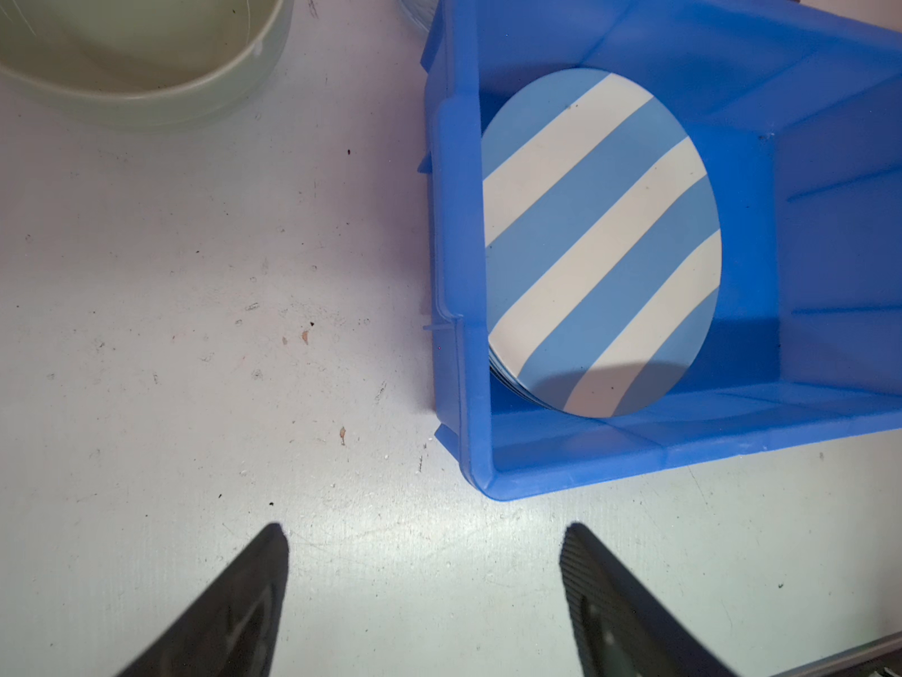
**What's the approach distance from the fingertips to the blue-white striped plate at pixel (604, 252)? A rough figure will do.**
7 in

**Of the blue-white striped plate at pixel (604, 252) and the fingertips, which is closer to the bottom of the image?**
the fingertips

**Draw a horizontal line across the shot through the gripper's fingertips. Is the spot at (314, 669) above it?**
no

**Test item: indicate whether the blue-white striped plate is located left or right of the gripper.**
right

